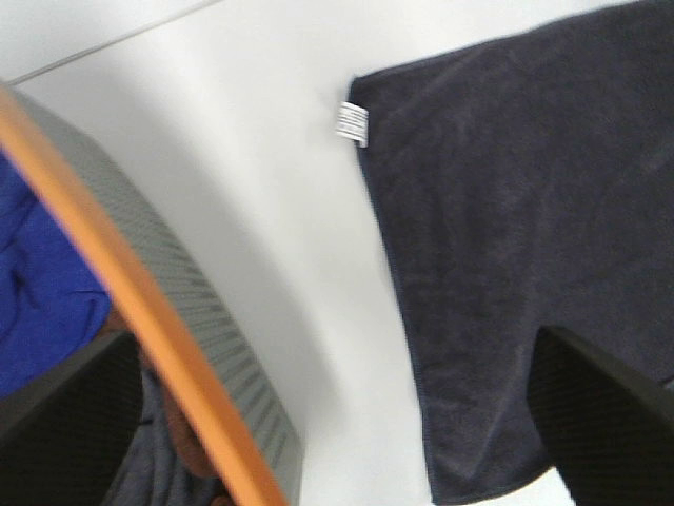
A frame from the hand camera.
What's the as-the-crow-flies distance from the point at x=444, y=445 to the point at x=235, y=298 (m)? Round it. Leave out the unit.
0.19
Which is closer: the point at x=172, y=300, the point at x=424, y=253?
point at x=172, y=300
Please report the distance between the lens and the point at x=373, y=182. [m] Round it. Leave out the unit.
0.41
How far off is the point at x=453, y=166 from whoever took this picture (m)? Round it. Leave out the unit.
0.40
